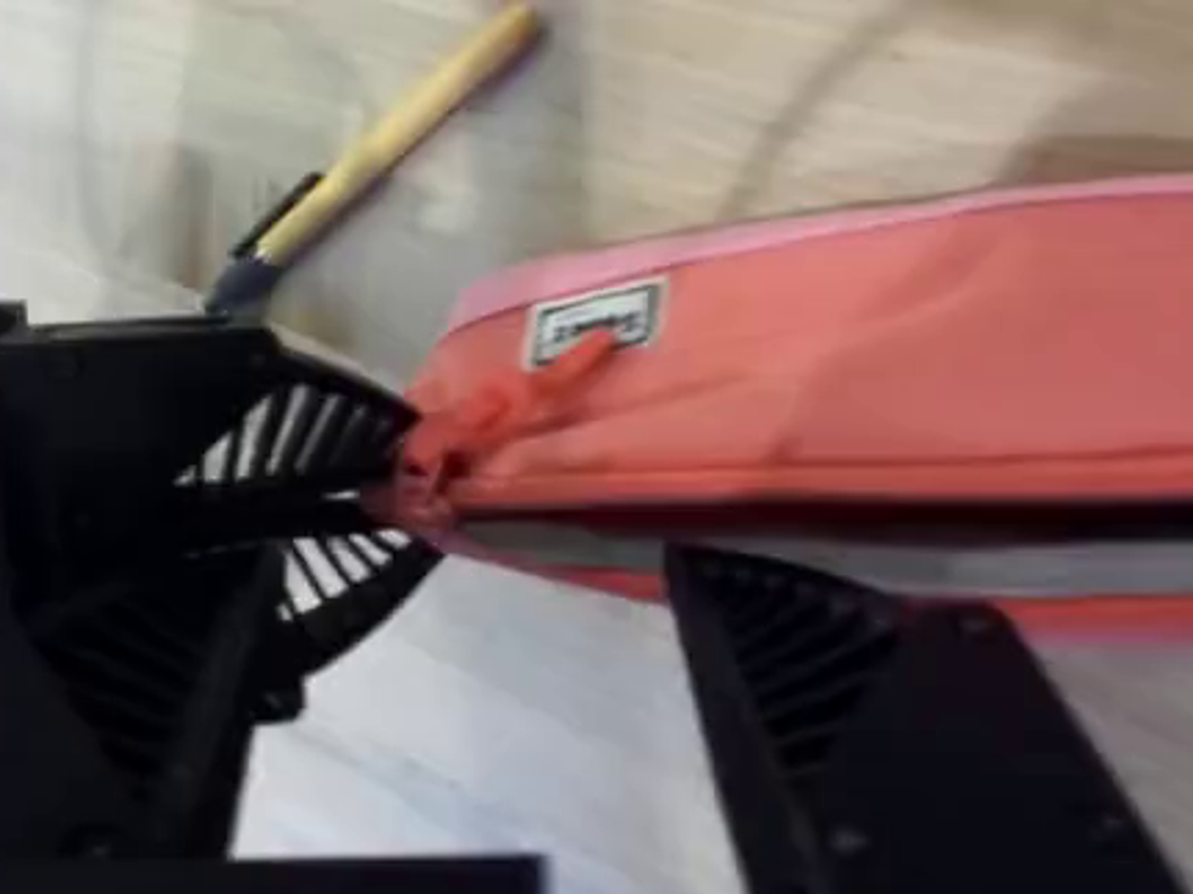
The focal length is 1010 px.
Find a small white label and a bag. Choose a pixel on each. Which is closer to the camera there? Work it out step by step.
Small white label: pixel (624, 308), depth ≈ 23.8 cm
Bag: pixel (864, 416), depth ≈ 19.8 cm
Comparison: 19.8 < 23.8
Closer: bag
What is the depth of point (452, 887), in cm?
9.8
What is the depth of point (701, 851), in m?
0.330
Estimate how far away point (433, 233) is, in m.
0.307
